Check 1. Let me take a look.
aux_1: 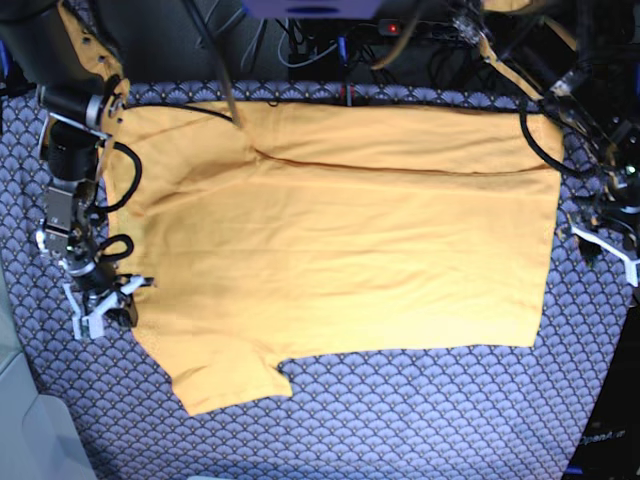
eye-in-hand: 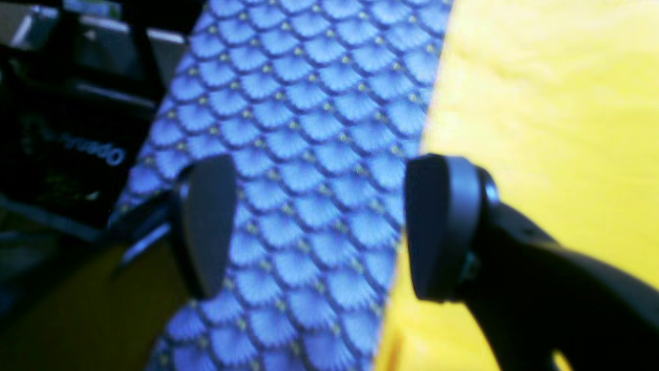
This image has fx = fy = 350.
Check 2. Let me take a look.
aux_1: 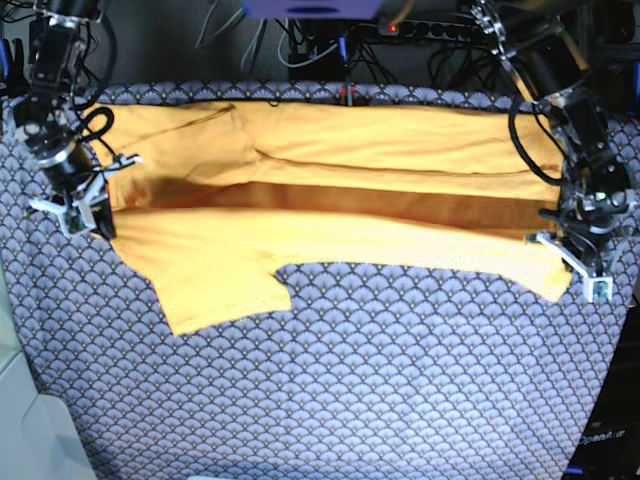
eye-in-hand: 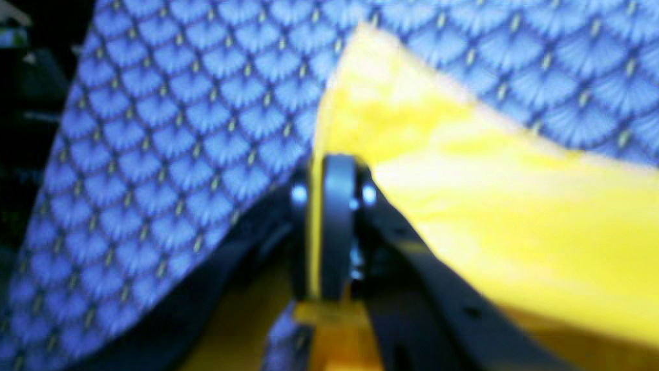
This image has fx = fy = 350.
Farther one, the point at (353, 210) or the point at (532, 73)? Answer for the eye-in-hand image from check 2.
The point at (532, 73).
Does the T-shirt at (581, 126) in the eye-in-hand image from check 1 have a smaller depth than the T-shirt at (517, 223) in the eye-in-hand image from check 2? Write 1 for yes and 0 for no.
0
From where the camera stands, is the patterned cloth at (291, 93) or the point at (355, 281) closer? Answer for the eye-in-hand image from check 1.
The point at (355, 281).
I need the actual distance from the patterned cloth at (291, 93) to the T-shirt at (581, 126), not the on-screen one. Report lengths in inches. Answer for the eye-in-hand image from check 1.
7.8 inches.
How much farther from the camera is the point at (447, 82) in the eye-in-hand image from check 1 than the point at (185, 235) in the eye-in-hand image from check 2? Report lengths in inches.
1.3 inches.
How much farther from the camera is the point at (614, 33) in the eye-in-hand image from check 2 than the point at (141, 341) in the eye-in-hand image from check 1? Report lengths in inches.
4.6 inches.
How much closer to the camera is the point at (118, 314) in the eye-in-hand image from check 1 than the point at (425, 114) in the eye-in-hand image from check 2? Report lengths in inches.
4.8 inches.
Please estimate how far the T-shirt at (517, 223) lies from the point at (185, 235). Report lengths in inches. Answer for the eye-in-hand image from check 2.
7.4 inches.
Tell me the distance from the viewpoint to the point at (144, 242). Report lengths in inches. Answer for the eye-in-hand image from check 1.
3.0 inches.
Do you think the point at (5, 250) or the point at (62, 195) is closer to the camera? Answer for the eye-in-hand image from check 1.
The point at (62, 195).
